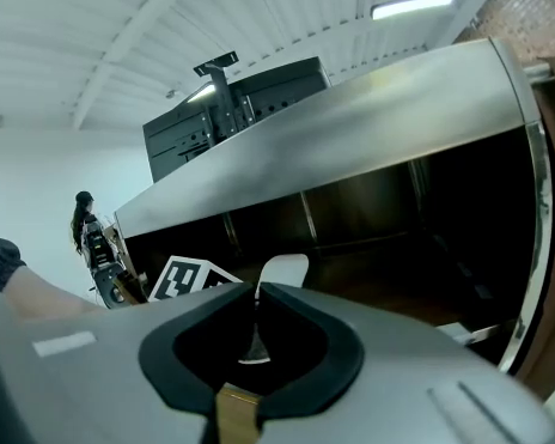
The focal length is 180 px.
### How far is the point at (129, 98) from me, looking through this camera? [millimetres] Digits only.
1634

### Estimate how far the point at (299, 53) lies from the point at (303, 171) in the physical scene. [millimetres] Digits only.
3132

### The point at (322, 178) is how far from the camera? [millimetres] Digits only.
150

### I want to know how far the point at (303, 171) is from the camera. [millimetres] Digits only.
153

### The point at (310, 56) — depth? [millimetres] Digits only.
2210

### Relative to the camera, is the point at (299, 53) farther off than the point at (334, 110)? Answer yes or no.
Yes.

